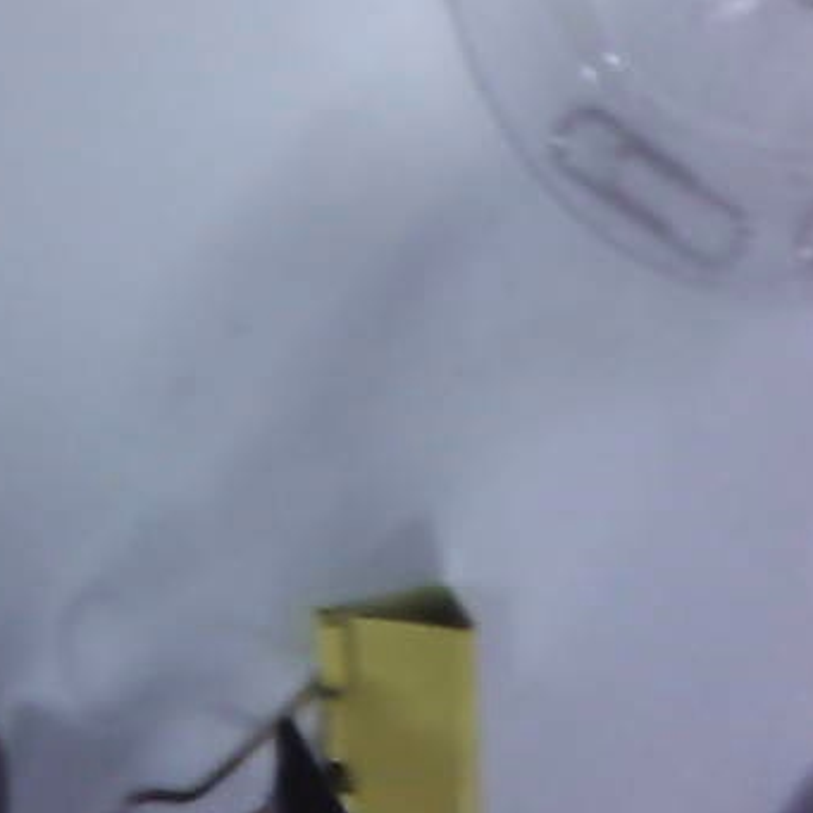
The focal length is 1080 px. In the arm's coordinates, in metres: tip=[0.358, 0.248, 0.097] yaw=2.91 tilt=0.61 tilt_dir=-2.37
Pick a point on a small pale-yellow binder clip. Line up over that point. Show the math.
Small pale-yellow binder clip: pixel (394, 654)
Spot straight below the gripper: (110, 680)
Offset right in the picture ≈ 0.027 m
Offset up in the picture ≈ 0.002 m
Picture right, in the arm's axes = (cos(yaw), sin(yaw)) = (cos(2.91), sin(2.91)) = (-0.973, 0.230)
Picture up, in the arm's axes = (-sin(yaw), cos(yaw)) = (-0.230, -0.973)
Move = offset right × picture right + offset up × picture up = 0.027 × (-0.973, 0.230) + 0.002 × (-0.230, -0.973) = (-0.027, 0.004) m
New position = tip + move = (0.358, 0.248) + (-0.027, 0.004) = (0.331, 0.252) m
Distance to move = √((-0.027)² + 0.004²) = 0.027 m
Lined up already (within 0.02 m)? 0.027 ≥ 0.02, so no
